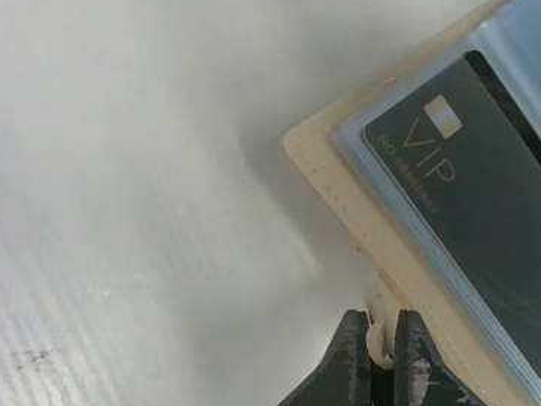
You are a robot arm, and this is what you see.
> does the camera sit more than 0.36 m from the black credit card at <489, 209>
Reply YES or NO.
NO
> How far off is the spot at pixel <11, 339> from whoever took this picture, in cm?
17.5
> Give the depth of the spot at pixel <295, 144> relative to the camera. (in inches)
7.0
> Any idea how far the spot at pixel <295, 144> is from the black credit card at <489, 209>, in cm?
5.7
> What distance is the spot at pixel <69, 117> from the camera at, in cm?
18.3
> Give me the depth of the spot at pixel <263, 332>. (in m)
0.182
